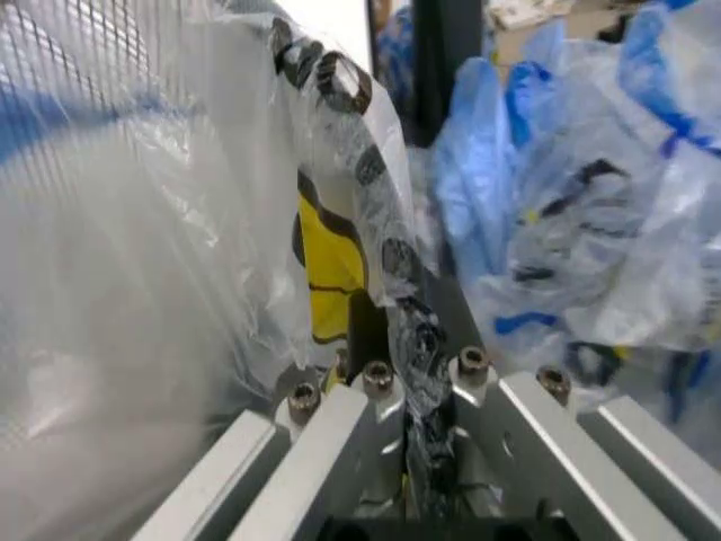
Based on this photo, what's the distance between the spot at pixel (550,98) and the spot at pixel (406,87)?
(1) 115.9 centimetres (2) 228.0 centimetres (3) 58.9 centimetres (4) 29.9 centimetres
(3)
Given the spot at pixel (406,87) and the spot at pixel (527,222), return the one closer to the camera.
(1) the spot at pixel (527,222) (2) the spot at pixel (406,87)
(1)
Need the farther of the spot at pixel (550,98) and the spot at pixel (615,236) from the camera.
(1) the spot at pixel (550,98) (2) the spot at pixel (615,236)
(1)
